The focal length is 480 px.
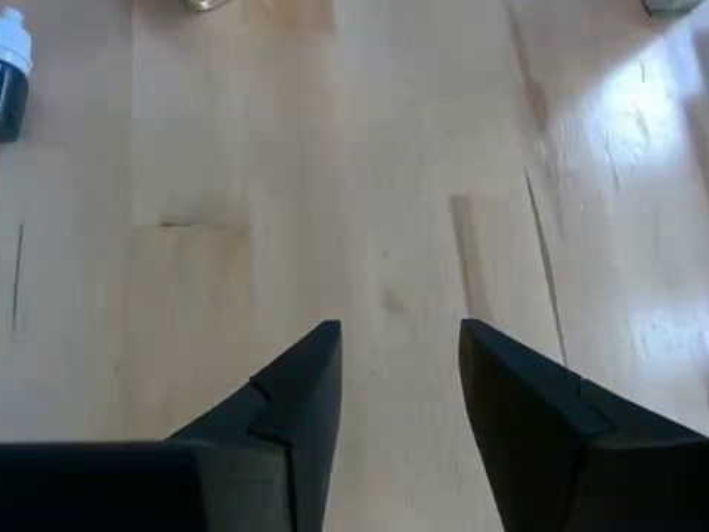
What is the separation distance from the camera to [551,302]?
21.8cm

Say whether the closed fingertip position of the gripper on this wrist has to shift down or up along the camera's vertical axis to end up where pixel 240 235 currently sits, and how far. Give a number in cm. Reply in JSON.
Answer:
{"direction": "up", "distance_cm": 3.0}

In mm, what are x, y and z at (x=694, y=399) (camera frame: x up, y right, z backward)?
(-64, 163, -225)

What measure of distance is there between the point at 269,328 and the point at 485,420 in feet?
0.354

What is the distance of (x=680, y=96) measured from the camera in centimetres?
27.8

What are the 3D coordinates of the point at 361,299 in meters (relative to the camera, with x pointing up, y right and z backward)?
(-0.013, 0.003, -0.193)

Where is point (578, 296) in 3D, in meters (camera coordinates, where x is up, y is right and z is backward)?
(-0.014, 0.105, -0.222)

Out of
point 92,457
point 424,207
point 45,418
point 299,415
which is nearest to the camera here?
point 92,457

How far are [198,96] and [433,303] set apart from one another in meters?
0.129

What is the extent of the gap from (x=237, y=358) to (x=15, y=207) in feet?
0.303

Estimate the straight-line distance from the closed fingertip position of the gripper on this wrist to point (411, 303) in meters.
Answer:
0.090

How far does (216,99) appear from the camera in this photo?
198 mm

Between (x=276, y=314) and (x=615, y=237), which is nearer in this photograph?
(x=276, y=314)

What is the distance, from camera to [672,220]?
9.87 inches

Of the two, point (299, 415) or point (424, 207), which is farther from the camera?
point (424, 207)

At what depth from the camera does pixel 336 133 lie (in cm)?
20.9

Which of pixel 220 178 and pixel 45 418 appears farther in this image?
pixel 220 178

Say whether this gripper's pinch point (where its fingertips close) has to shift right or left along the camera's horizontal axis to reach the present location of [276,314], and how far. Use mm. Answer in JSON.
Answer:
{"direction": "left", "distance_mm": 42}

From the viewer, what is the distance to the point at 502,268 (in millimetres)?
215

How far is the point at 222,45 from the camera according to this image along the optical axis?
0.205m

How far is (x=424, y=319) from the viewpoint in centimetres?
19.8

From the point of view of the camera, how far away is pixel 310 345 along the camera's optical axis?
92 millimetres

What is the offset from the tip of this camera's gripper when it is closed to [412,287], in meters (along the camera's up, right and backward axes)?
(0.009, 0.011, -0.092)

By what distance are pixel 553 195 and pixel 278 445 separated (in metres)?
0.212

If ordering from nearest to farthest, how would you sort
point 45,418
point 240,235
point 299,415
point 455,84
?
point 299,415, point 45,418, point 240,235, point 455,84

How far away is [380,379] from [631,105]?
0.212 metres

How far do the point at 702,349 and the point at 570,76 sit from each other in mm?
157
